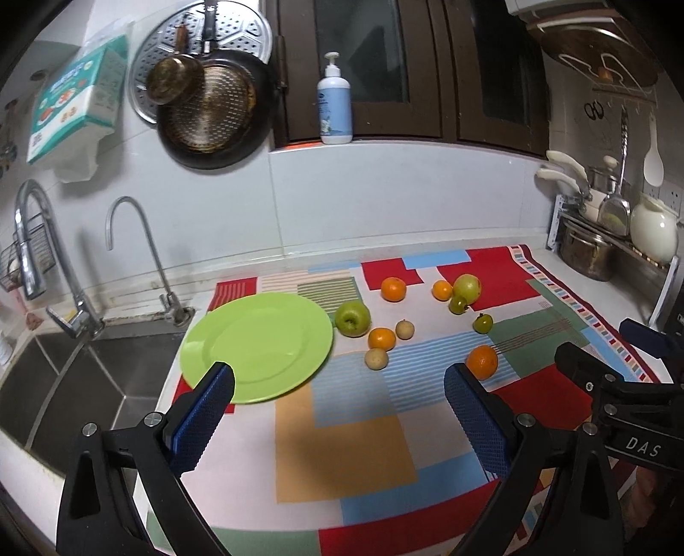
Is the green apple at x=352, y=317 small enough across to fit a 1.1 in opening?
nope
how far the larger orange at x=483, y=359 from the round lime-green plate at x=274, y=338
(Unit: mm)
274 mm
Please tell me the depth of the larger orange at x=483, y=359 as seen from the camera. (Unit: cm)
25.8 cm
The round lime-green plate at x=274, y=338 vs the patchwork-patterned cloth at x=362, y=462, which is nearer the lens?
the patchwork-patterned cloth
